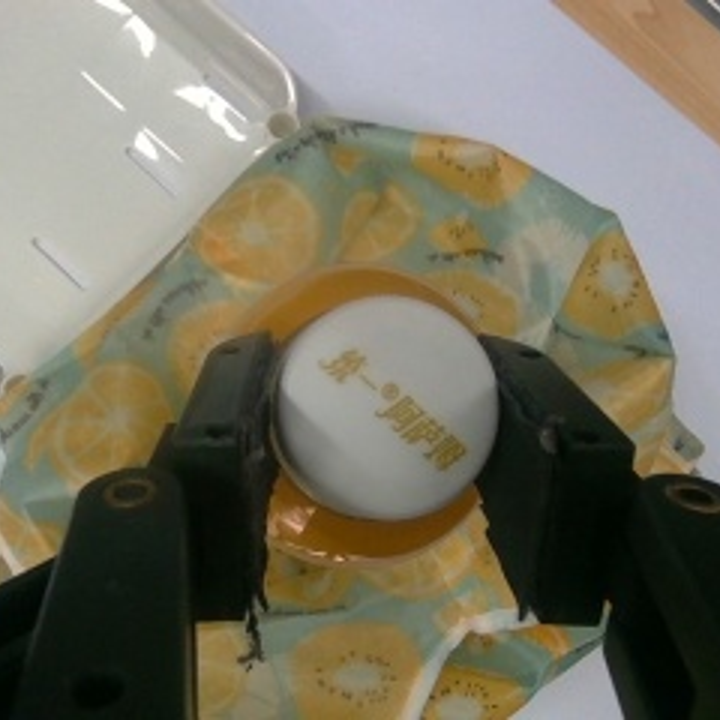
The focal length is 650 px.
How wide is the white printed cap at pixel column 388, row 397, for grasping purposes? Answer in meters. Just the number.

0.031

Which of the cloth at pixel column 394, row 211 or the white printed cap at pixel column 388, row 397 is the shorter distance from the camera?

white printed cap

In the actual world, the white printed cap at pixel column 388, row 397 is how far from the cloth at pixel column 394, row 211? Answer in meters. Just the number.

0.207

